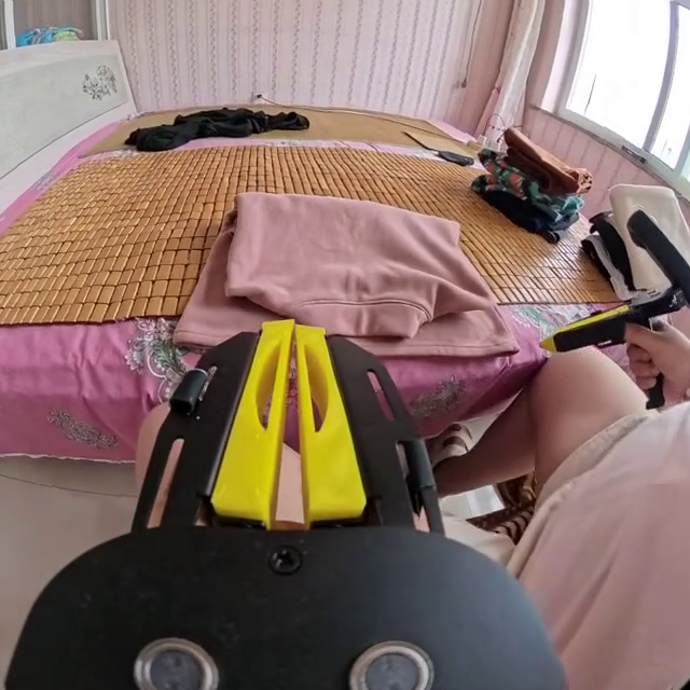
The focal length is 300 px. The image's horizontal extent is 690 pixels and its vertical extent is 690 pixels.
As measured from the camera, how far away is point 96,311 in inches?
13.13

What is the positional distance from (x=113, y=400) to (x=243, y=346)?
334 mm

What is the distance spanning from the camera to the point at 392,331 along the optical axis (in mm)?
376

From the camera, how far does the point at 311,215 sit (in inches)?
18.34

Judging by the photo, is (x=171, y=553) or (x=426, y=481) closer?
(x=171, y=553)

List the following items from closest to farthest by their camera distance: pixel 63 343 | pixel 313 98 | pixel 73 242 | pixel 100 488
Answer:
1. pixel 63 343
2. pixel 73 242
3. pixel 100 488
4. pixel 313 98

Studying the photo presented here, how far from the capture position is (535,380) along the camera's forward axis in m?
0.485

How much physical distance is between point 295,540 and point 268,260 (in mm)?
398

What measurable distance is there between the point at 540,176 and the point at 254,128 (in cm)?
100.1

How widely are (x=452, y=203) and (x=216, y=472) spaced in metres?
0.863

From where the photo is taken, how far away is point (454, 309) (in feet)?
1.352

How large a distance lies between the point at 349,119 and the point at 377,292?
4.733ft

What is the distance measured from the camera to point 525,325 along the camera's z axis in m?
0.484

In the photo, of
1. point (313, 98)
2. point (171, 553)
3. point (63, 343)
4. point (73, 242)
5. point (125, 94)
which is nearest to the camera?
point (171, 553)

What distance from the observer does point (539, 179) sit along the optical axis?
0.666 meters

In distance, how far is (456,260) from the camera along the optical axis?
0.465 meters

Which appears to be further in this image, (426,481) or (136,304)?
(136,304)

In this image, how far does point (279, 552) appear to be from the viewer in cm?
4.9

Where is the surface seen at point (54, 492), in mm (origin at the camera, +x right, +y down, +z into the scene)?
(-733, 413, 499)

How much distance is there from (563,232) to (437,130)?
1159 millimetres

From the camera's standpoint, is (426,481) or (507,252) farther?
(507,252)

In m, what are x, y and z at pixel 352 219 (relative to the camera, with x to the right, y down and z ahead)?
(0.015, -0.207, 0.478)

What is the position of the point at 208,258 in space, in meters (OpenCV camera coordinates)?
(-0.208, -0.133, 0.420)
